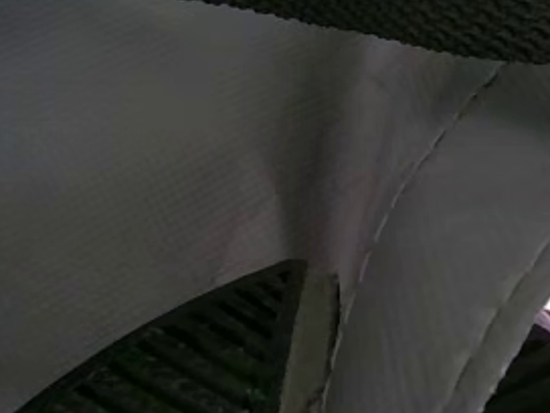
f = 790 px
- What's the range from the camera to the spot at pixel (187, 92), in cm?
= 22.4
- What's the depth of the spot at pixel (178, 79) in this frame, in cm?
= 22.5
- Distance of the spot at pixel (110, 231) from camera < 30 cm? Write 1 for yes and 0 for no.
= 1
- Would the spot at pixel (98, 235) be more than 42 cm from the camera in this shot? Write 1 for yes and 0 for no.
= 0
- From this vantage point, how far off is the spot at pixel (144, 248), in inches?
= 8.4
